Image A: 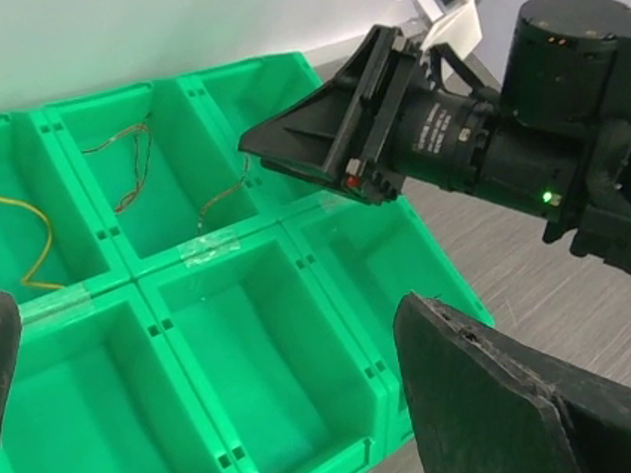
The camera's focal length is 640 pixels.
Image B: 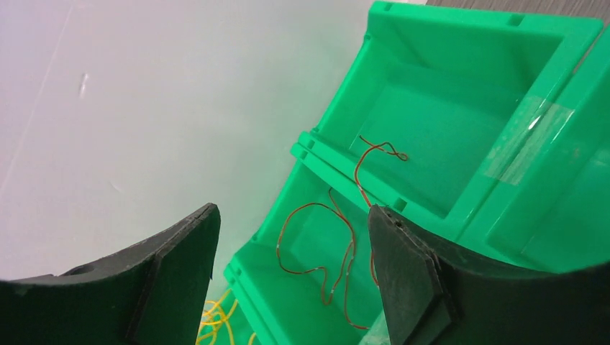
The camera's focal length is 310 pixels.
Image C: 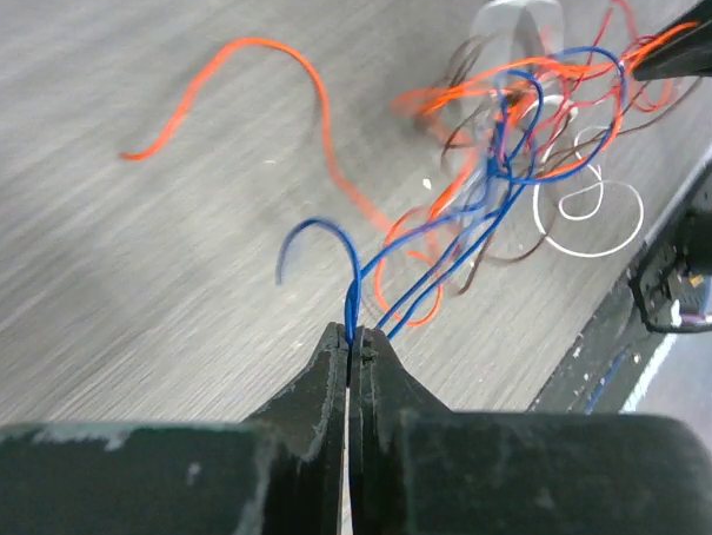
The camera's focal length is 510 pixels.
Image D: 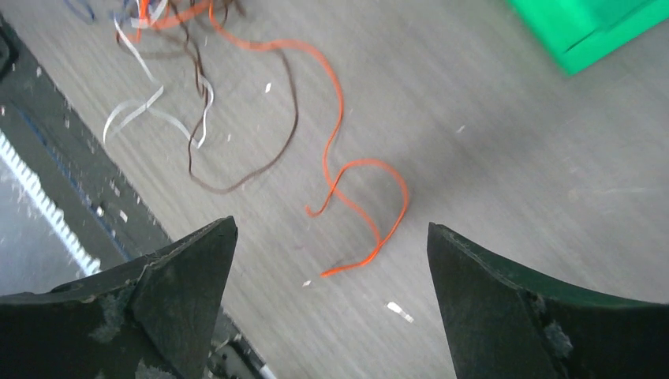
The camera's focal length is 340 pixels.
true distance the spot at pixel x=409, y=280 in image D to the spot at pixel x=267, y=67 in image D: 231 mm
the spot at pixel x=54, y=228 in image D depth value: 410 mm
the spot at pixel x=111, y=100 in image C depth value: 187 mm
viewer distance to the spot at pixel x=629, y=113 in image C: 410 mm
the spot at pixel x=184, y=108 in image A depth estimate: 502 mm
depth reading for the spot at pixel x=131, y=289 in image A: 397 mm
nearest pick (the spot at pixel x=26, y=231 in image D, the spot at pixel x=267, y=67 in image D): the spot at pixel x=267, y=67 in image D
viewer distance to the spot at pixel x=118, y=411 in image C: 199 mm
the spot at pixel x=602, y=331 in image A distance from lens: 689 mm
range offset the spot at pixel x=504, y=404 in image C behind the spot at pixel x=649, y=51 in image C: 79 mm
